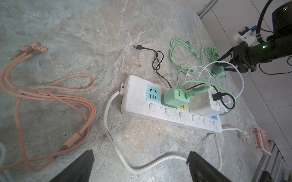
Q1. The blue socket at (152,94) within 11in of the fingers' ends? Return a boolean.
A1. True

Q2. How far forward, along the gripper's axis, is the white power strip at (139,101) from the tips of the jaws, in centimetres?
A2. 12.3cm

